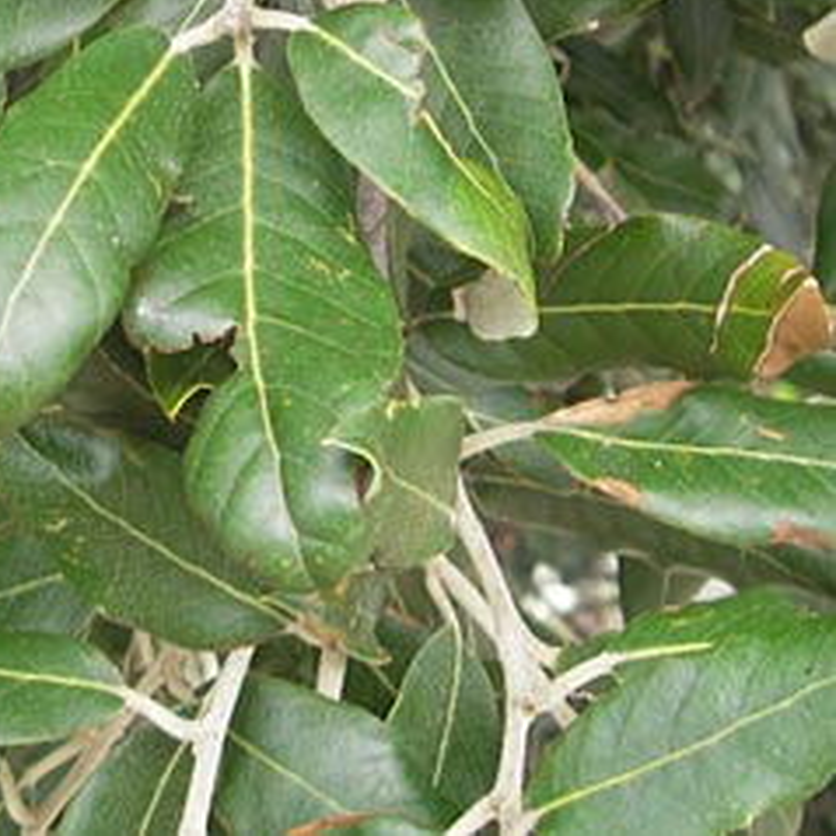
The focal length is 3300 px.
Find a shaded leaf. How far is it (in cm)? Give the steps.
Position in the image: (281, 334)
Edges: (246, 68), (295, 585)
Apparent size = sqrt((295 - 246)^2 + (585 - 68)^2) = 519 px
True size: about 5.1 cm
Depth = focal length * true size / apparent size = 3300 * 5.1 / 519 = 32.4 cm
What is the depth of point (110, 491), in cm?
36.0
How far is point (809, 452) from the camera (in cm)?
35.3
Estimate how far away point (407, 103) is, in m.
0.328
